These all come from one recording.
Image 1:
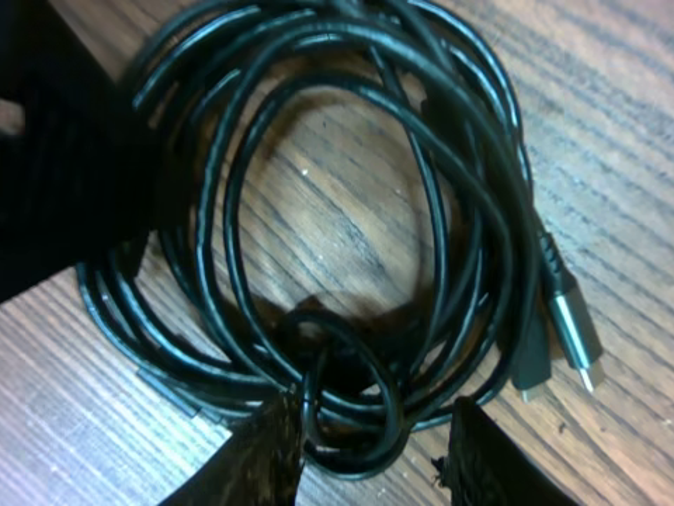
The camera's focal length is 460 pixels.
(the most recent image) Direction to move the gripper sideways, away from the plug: left.
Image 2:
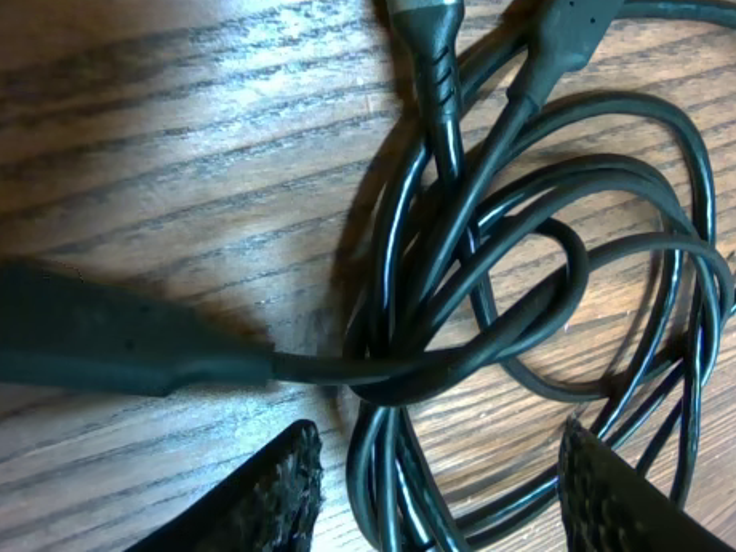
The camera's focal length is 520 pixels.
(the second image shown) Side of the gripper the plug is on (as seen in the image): right
